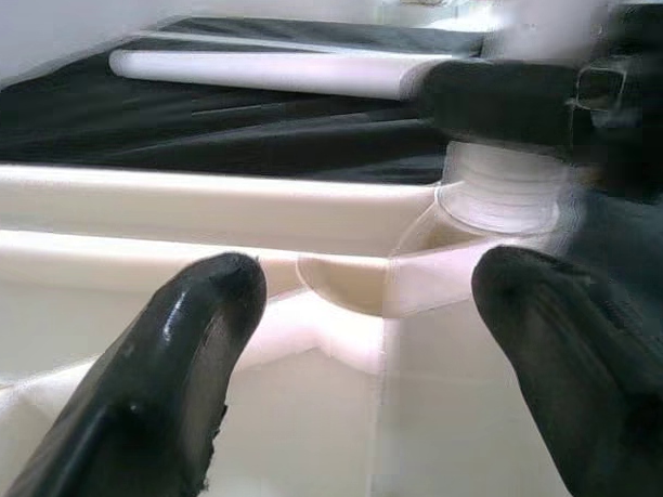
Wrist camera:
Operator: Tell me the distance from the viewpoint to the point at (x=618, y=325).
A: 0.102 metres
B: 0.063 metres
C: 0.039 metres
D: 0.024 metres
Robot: B
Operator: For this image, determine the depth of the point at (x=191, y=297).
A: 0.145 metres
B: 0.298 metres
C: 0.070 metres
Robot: C
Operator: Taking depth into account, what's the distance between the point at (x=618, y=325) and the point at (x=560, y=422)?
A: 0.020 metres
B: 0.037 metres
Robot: A
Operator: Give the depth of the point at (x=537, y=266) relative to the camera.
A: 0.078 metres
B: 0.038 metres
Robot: A
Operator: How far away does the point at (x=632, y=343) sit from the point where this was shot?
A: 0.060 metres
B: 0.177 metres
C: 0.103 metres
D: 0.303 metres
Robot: A
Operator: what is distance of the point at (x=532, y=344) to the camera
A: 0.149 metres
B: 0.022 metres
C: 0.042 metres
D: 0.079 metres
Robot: D
